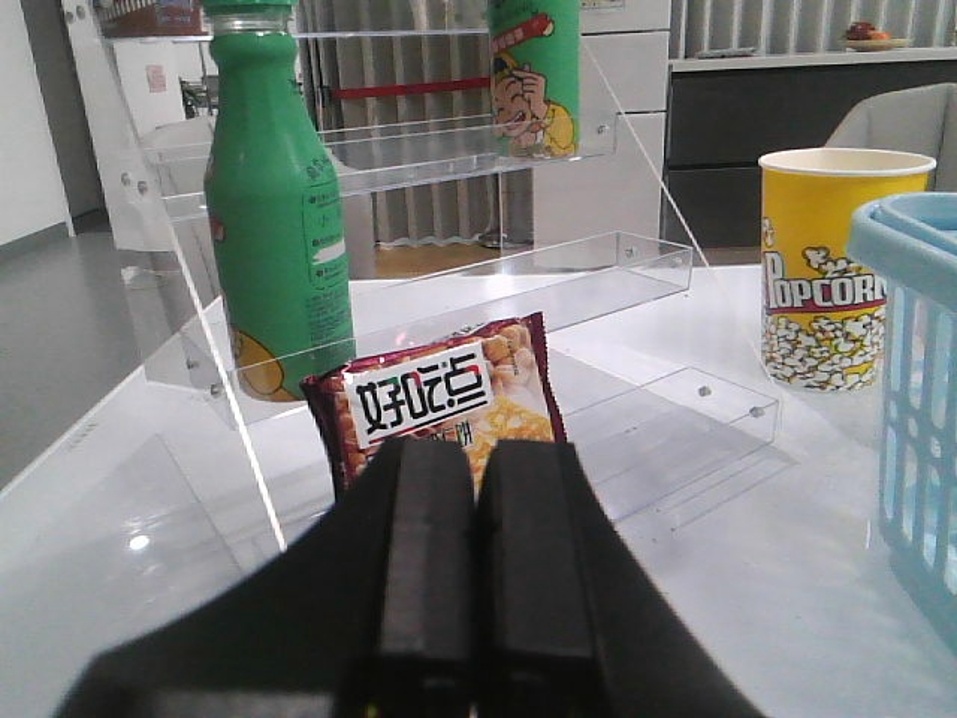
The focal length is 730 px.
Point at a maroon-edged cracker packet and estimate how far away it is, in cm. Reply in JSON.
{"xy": [441, 397], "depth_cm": 37.3}
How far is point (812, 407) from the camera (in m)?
0.563
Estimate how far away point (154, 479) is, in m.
0.513
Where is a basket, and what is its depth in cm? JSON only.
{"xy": [911, 376], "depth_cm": 34.3}
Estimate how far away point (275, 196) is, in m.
0.349
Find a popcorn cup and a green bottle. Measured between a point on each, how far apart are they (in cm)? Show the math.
Popcorn cup: at (821, 271), depth ≈ 54.7 cm
Green bottle: at (277, 225), depth ≈ 35.3 cm
Offset across the image ≈ 35.0 cm
Depth offset = 54.7 − 35.3 = 19.4 cm
Distance = √(offset across the image² + depth offset²) = √(35.0² + 19.4²) = 40.0 cm
